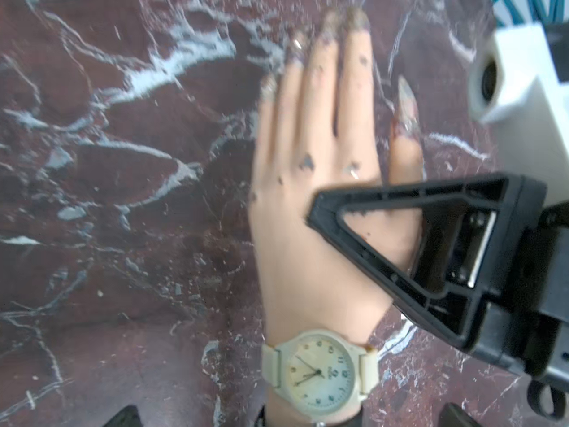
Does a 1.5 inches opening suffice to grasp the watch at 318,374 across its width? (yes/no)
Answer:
No.
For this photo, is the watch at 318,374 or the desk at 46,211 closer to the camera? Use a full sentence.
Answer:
Checking the watch at 318,374 against the desk at 46,211, the one with less depth is the watch.
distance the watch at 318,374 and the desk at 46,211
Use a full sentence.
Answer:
The distance separating the watch at 318,374 and the desk at 46,211 is roughly 17.4 centimeters.
